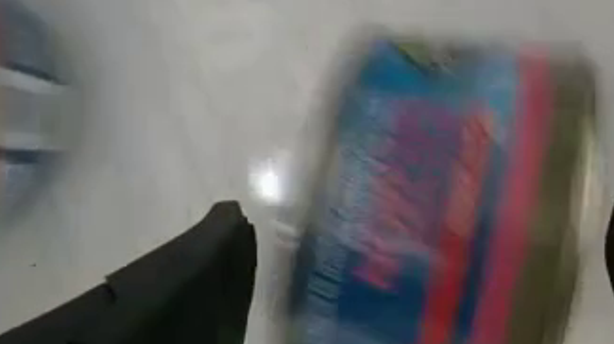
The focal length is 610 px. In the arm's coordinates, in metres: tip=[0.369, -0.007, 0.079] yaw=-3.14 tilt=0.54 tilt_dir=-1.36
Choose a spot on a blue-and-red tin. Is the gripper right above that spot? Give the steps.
Blue-and-red tin: at (435, 246)
Going straight down, the gripper lands at: (431, 236)
Error right in the picture ~ 0.001 m
Error up in the picture ~ -0.002 m
Picture right, in the arm's axes = (cos(yaw), sin(yaw)) = (cos(-3.14), sin(-3.14)) = (-1.000, -0.002)
Picture up, in the arm's axes = (-sin(yaw), cos(yaw)) = (0.002, -1.000)
Move = error right * picture right + error up * picture up = 0.001 * (-1.000, -0.002) + (-0.002) * (0.002, -1.000) = (-0.001, 0.002) m
Target = tip + move = (0.369, -0.007) + (-0.001, 0.002) = (0.368, -0.005) m
Distance to move = sqrt((-0.001)**2 + 0.002**2) = 0.002 m
Lined up (within 0.02 m)? 0.002 < 0.02, so yes
